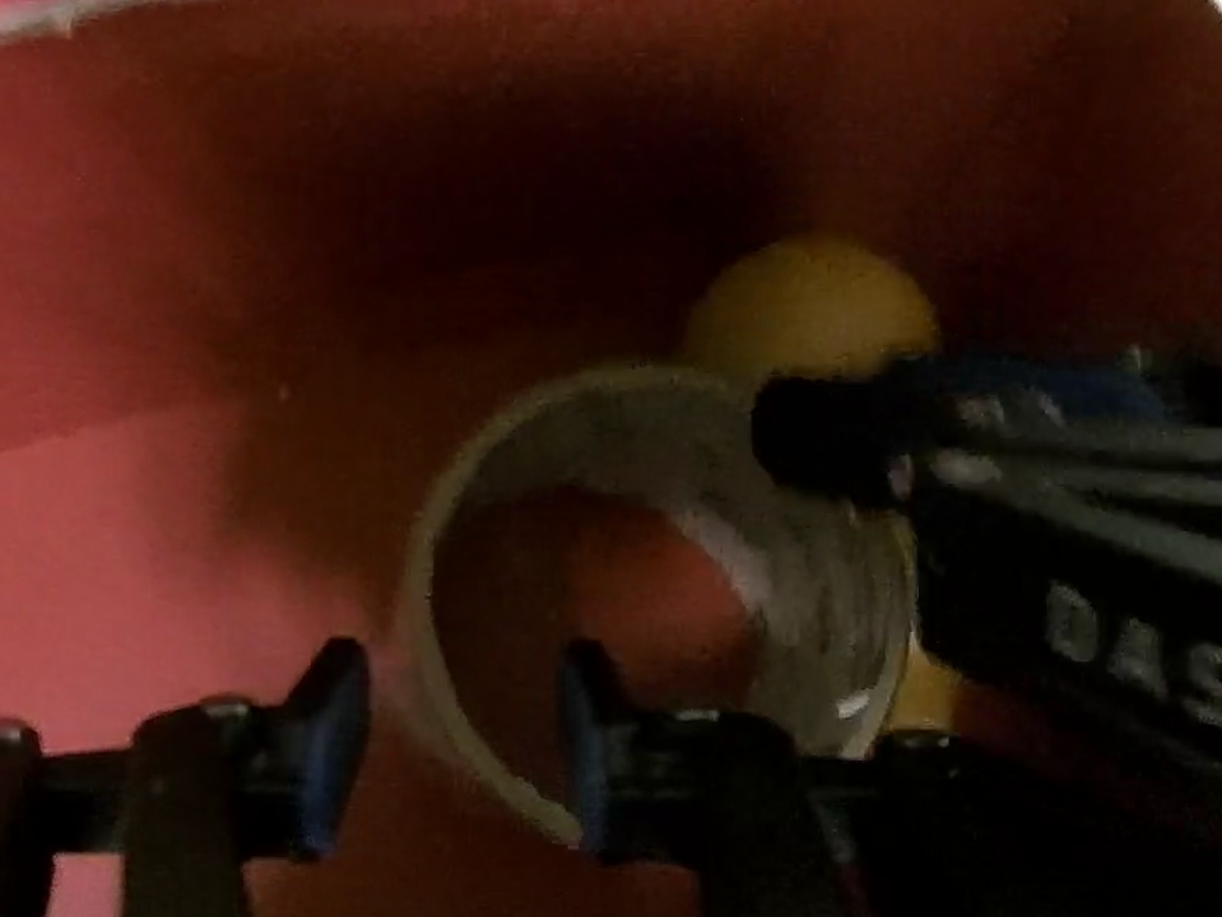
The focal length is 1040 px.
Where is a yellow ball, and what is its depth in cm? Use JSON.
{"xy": [818, 306], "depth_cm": 19.3}
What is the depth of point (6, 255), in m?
0.140
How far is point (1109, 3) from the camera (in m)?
0.157
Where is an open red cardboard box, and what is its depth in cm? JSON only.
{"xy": [49, 264], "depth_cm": 14.7}
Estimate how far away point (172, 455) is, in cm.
21.1
